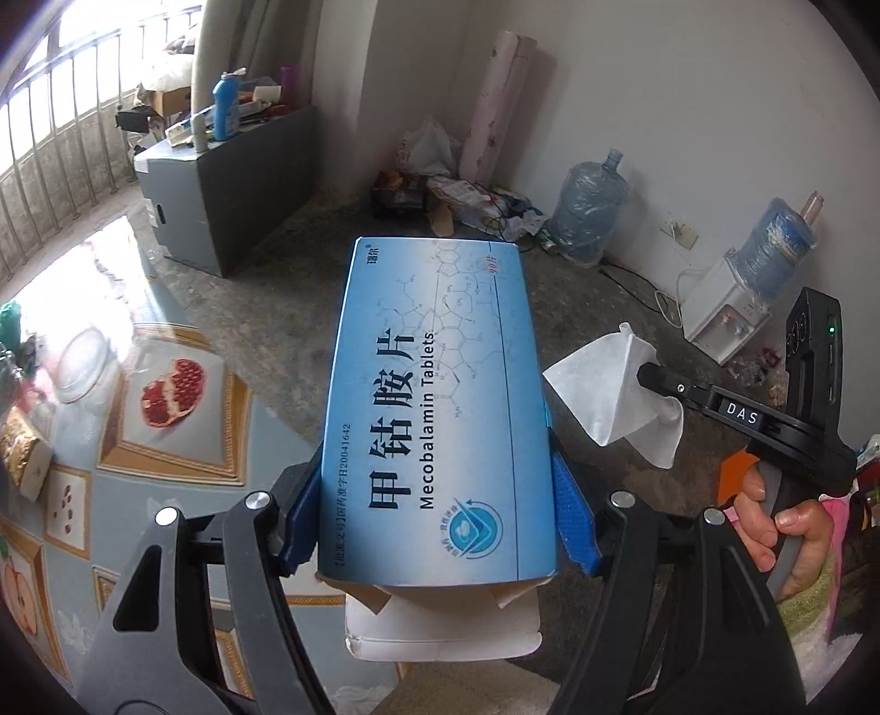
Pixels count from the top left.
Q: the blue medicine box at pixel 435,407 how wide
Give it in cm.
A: 6.7 cm.
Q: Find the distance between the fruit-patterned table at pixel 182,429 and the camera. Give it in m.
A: 0.173 m.
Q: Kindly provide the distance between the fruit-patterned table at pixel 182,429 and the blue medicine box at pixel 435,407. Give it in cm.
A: 19.1 cm.
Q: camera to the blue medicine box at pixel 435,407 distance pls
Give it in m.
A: 0.101 m.
